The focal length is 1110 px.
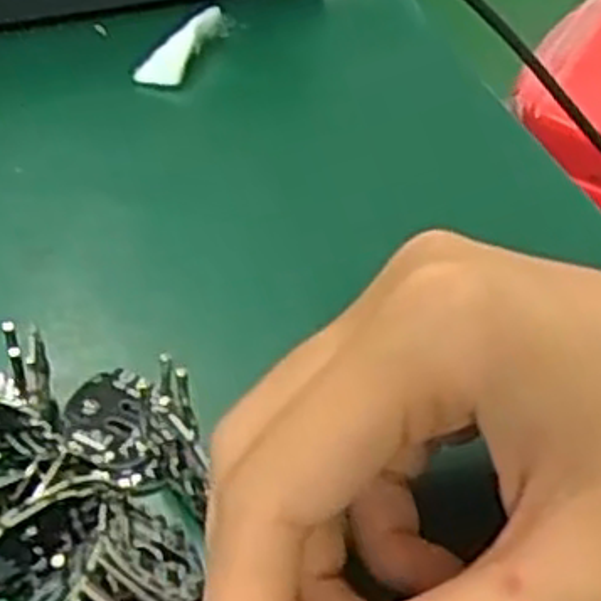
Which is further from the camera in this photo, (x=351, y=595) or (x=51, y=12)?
(x=51, y=12)

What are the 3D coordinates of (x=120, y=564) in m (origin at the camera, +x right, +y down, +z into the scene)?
(-0.031, 0.046, 0.199)

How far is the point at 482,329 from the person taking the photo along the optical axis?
164mm

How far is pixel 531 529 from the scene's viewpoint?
17.2 cm

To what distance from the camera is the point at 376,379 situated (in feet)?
0.54

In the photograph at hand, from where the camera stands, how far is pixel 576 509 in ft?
0.55

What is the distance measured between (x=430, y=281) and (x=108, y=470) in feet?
0.31

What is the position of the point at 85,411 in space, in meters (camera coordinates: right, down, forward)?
(-0.046, 0.023, 0.239)

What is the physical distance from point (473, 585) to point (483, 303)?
44 millimetres

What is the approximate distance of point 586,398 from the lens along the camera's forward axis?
165 millimetres

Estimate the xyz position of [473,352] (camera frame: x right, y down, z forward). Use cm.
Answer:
(2.5, 0.8, 16.3)

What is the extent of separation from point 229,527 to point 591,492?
2.13 inches

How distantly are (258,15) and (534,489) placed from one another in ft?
0.77

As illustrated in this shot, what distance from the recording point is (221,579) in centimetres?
16.9

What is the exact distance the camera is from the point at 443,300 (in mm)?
166

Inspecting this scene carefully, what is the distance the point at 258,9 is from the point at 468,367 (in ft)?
0.76

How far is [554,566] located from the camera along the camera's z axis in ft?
0.55

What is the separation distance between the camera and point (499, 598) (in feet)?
0.55

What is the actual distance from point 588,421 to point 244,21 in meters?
0.23
